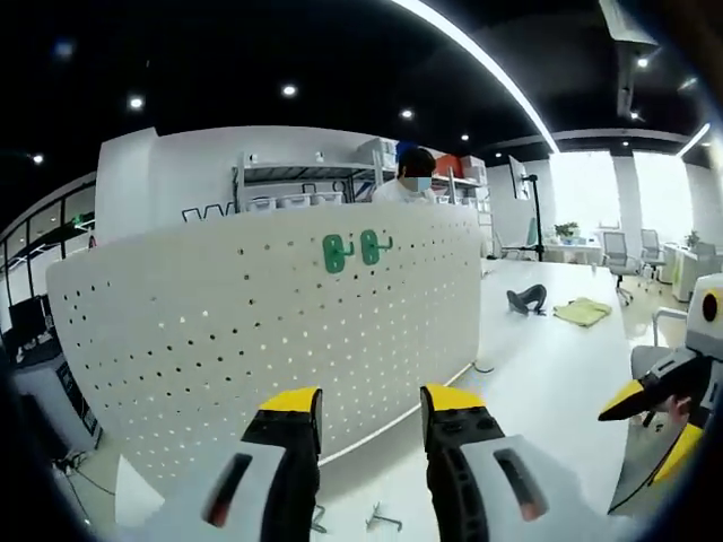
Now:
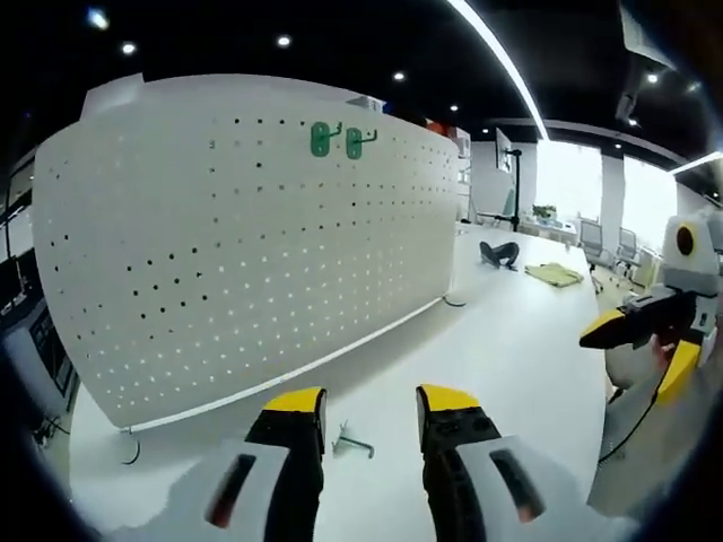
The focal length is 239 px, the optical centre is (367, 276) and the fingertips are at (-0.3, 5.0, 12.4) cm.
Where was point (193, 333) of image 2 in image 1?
[220, 410]
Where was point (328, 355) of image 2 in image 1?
[361, 437]
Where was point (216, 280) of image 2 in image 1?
[238, 363]
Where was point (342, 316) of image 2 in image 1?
[372, 396]
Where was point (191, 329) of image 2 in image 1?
[217, 406]
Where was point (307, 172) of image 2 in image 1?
[325, 291]
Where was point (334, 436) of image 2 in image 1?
[368, 515]
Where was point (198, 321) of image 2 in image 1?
[223, 399]
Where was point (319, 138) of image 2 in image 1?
[332, 253]
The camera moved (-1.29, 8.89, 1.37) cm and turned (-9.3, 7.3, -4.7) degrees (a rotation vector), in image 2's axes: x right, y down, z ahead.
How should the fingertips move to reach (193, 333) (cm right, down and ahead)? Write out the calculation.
Same point in image 1: (220, 410)
Lens distortion: too large to triangulate
Depth by eye: about 20.7 cm
Right of the camera: about -19.1 cm
Down from the camera: about 6.3 cm
From the fingertips = (right, down, depth) - fingertips = (-19.1, 6.3, 20.7) - (-0.3, 5.0, 12.4) = (-18.8, 1.3, 8.3) cm
Between the fingers? no
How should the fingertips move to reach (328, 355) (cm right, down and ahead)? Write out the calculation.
Same point in image 1: (361, 437)
Lens distortion: too large to triangulate
Depth by eye: about 35.3 cm
Right of the camera: about -6.0 cm
Down from the camera: about 12.2 cm
From the fingertips = (right, down, depth) - fingertips = (-6.0, 12.2, 35.3) - (-0.3, 5.0, 12.4) = (-5.7, 7.2, 22.9) cm
Between the fingers? no
